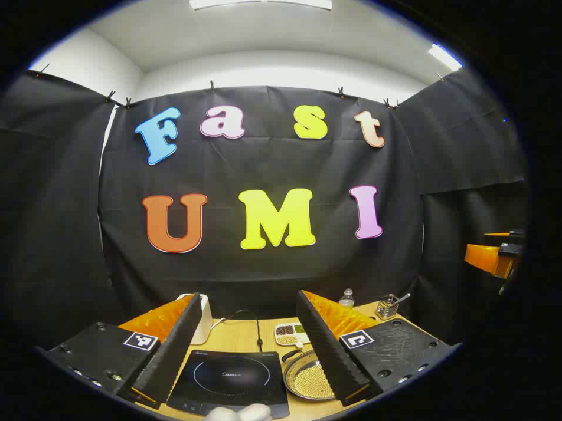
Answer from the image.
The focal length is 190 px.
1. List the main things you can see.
Gripper jaws, cooktop, pan, divided tray, colourful letters, black curtain
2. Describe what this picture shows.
A wide fisheye view shows two gripper jaws over a table with cooking items, in front of a black curtain decorated with colourful letters.
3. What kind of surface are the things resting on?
A light wooden-looking table
4. How far does the camera sit from the spot at [127, 270] (metres)? Round it.
0.63 m
5. What's the z-distance of the table at [242, 335] from the camera (metres)? Round it.
0.55 m
